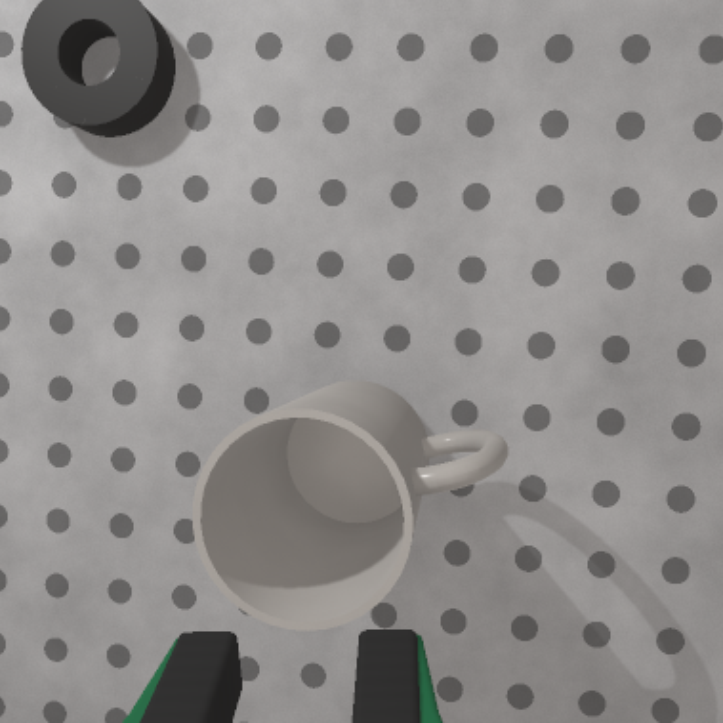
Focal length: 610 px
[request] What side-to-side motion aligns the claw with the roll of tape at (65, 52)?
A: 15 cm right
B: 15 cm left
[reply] B
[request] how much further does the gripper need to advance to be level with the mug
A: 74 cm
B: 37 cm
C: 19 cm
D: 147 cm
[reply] C
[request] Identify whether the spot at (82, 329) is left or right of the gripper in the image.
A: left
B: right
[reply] A
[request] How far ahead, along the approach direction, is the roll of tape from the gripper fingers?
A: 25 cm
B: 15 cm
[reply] A
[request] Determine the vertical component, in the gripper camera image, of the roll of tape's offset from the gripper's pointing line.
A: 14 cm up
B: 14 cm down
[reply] A
